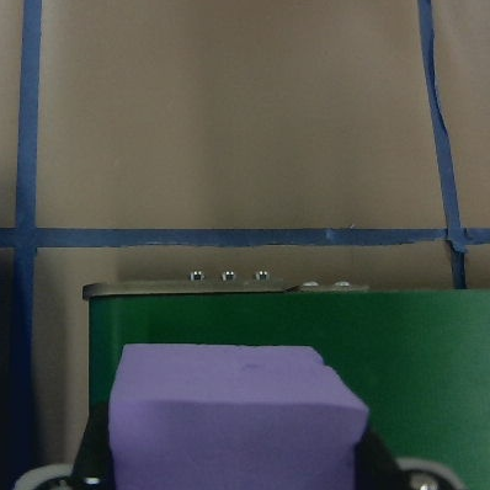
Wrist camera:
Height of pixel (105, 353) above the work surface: 7.0 centimeters
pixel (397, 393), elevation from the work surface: 7.0 centimeters
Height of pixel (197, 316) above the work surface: 7.2 centimeters
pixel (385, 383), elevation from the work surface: 7.0 centimeters
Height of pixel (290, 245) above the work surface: 0.0 centimeters
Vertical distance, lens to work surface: 29.4 centimeters
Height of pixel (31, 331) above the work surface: 0.0 centimeters
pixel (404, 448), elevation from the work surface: 7.0 centimeters
